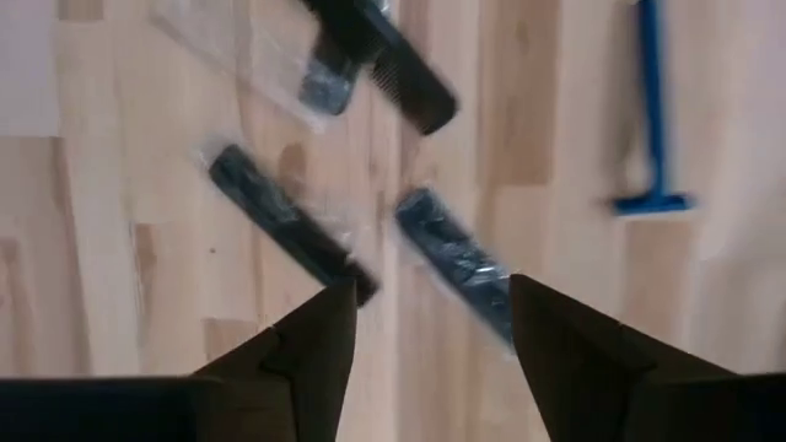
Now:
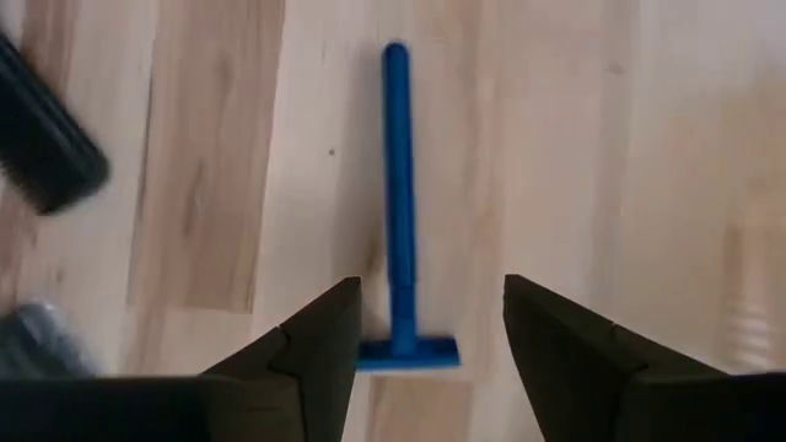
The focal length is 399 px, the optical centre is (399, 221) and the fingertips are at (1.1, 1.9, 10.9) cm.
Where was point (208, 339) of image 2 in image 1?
[524, 205]
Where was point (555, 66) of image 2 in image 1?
out of view
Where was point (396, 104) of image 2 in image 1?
[649, 39]
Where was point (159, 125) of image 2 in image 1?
[485, 74]
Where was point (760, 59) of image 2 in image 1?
out of view
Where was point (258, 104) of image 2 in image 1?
[547, 55]
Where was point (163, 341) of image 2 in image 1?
[497, 210]
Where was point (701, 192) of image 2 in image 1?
out of view
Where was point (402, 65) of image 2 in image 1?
[654, 10]
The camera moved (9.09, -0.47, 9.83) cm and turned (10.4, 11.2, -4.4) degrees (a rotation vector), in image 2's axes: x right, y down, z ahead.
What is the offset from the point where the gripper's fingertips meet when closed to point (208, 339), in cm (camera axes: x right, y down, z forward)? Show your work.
In image 1: (524, 205)
Lens distortion: small
With the camera's turn undone = (524, 205) rotated by (-10.4, -11.2, 4.4) degrees = (441, 284)
Shift in x = 441 − 208 = 233 px
Pixels from centre = 441 − 399 = 42 px
Depth = (focal length × move right − pixels from centre × move ahead) / shift = (399 × 9.09 − 42 × 9.83) / 233 = (3626.91 − 412.86) / 233 = 3214.05 / 233 = 13.8 cm
Right of the camera = (x − centre x) × depth / focal length = (208 − 399) × 13.8 / 399 = -6.6 cm
Down from the camera = (y − centre y) × depth / focal length = (339 − 221) × 13.8 / 399 = 4.1 cm
From the fingertips = (right, down, depth) − fingertips = (-6.6, 4.1, 13.8) − (1.1, 1.9, 10.9) = (-7.7, 2.2, 2.9) cm
If I closed now, would that point be between the fingertips? no
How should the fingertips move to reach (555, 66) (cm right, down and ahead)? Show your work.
In image 1: out of view, so can't triangulate
Estimated depth ≈ 14.8 cm
Right of the camera = (x − centre x) × depth / focal length = (555 − 399) × 14.8 / 399 = 5.8 cm
Down from the camera = (y − centre y) × depth / focal length = (66 − 221) × 14.8 / 399 = -5.7 cm
From the fingertips = (right, down, depth) − fingertips = (5.8, -5.7, 14.8) − (1.1, 1.9, 10.9) = (4.7, -7.6, 3.9) cm
If I closed now, would that point be between the fingertips? no
